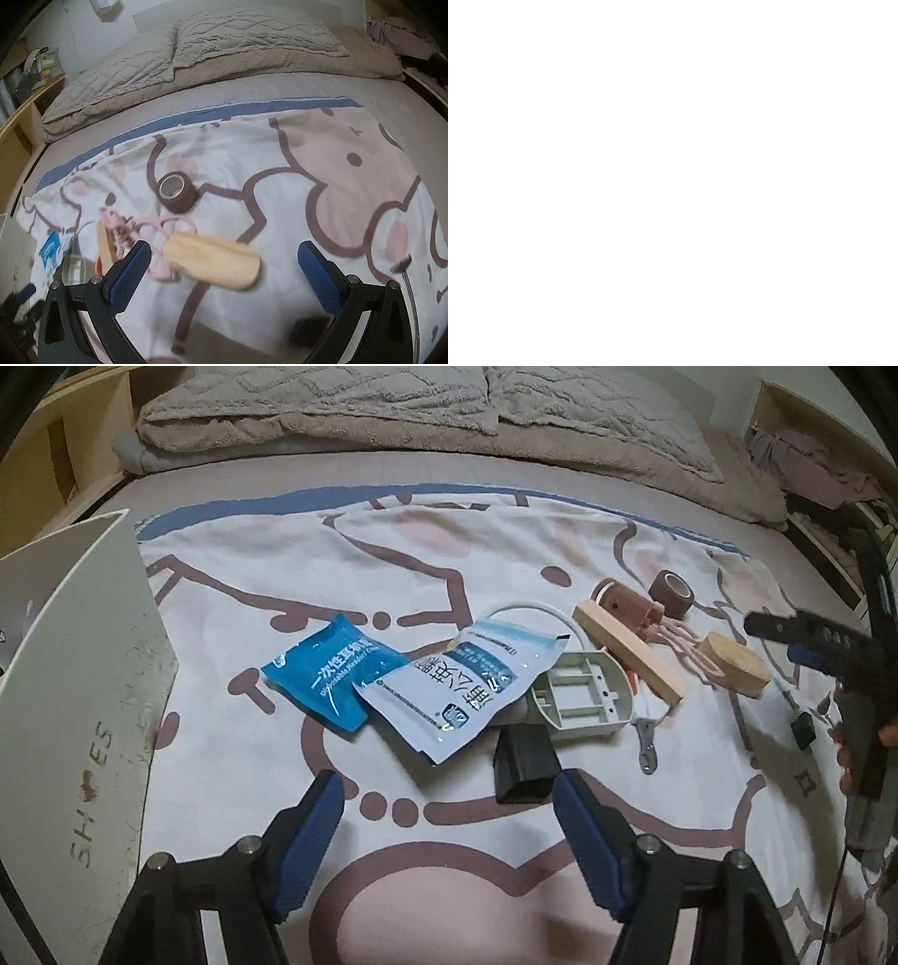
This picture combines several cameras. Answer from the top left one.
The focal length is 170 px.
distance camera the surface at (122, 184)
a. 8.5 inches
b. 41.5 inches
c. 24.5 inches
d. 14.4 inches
a

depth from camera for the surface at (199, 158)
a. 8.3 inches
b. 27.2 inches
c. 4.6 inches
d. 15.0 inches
a

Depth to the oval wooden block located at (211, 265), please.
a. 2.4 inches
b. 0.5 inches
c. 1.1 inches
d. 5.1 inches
d

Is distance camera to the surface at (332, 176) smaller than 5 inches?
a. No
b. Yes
a

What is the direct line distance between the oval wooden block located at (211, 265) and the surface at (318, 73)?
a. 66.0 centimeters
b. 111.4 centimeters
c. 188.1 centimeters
a

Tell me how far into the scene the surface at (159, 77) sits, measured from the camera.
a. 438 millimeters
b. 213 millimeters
a

